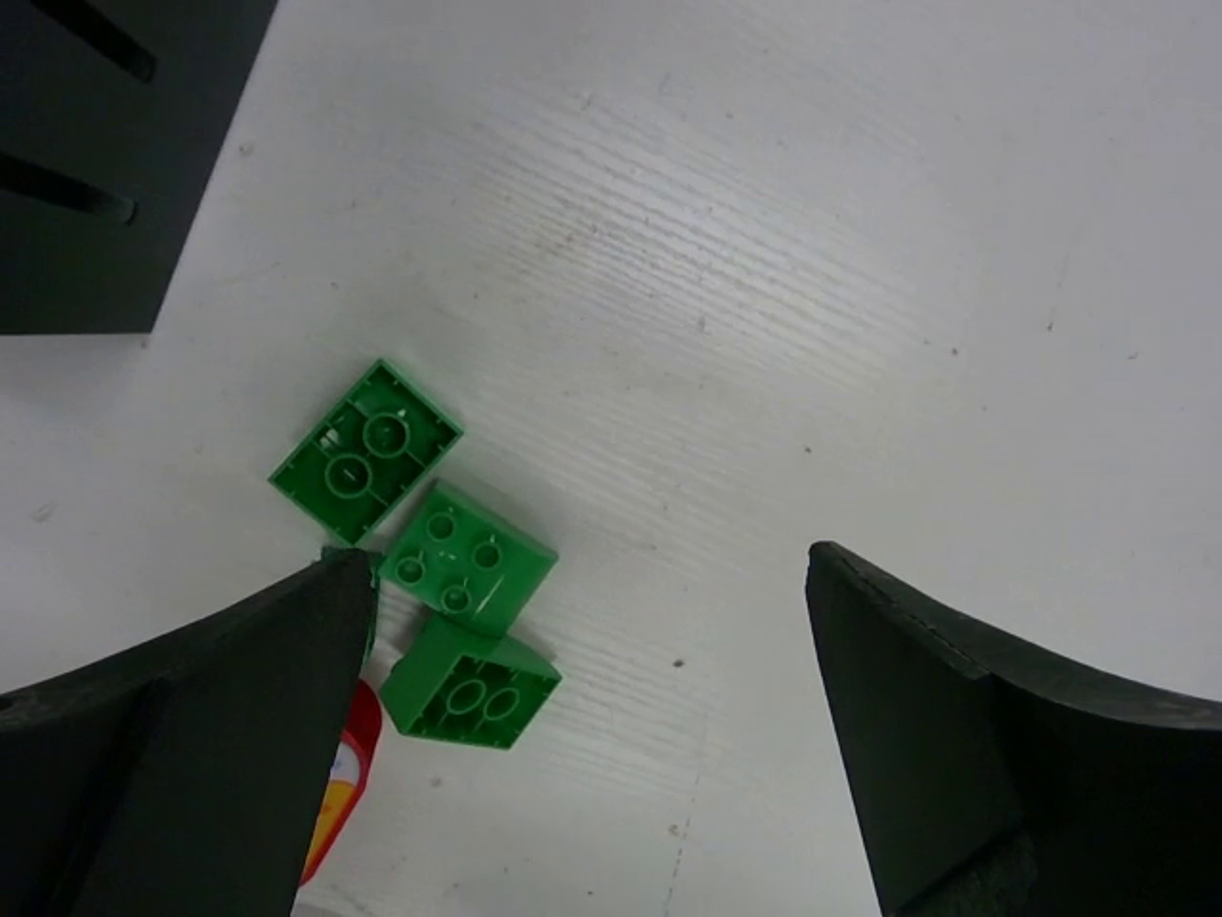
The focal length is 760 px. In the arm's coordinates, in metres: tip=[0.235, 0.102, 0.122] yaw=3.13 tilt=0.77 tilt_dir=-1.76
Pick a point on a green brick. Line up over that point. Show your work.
Green brick: at (384, 438)
Where the gripper would land: (549, 486)
Error right in the image ≈ -0.049 m
Error up in the image ≈ 0.018 m
Image right, in the arm's axes = (cos(yaw), sin(yaw)) = (cos(3.13), sin(3.13)) = (-1.000, 0.012)
Image up, in the arm's axes = (-sin(yaw), cos(yaw)) = (-0.012, -1.000)
Move = error right · image right + error up · image up = -0.049 · (-1.000, 0.012) + 0.018 · (-0.012, -1.000) = (0.049, -0.019) m
New position = tip + move = (0.235, 0.102) + (0.049, -0.019) = (0.284, 0.083) m
Length of the move = √(0.049² + (-0.019)²) = 0.053 m
Lined up to begin with (within 0.02 m)? 0.053 ≥ 0.02, so no
